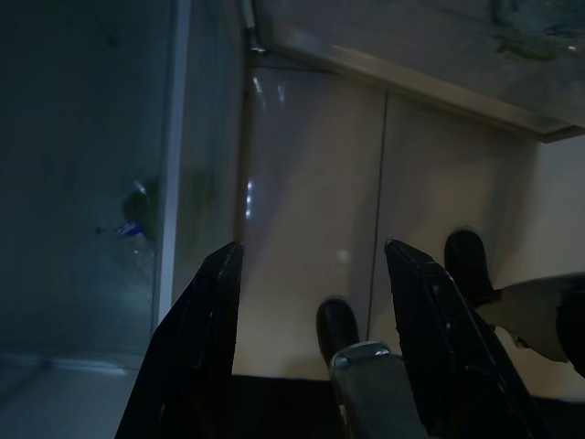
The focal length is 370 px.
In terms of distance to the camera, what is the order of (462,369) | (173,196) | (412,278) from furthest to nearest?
(173,196) > (412,278) > (462,369)

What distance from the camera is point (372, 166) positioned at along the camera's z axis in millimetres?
643

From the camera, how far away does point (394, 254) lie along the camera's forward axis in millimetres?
105

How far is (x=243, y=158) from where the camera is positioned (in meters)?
0.635

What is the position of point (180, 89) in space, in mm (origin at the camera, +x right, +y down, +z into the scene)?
(-97, -113, 315)

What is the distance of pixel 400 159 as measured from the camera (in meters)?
0.646

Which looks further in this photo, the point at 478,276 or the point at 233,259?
the point at 478,276

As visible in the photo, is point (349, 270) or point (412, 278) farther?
point (349, 270)

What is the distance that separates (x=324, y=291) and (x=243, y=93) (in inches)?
14.57

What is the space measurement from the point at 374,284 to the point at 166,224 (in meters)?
0.437

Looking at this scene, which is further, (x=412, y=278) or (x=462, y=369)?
(x=412, y=278)

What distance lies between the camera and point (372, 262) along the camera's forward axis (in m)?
0.652

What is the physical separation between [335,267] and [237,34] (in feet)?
1.332

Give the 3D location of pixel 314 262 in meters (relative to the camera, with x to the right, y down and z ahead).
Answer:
(0.040, 0.076, 0.652)

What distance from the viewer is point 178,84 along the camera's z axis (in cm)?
31.4

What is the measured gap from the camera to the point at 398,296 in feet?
0.335

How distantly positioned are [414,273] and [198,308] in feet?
0.167

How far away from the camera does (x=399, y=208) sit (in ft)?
2.133

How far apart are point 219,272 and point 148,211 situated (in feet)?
1.459

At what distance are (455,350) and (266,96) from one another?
61.1 cm

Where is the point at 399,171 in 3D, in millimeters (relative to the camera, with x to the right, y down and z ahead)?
(190, -86, 647)

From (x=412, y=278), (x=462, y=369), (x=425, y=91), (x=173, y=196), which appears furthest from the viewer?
(x=425, y=91)

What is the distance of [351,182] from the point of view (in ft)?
2.113
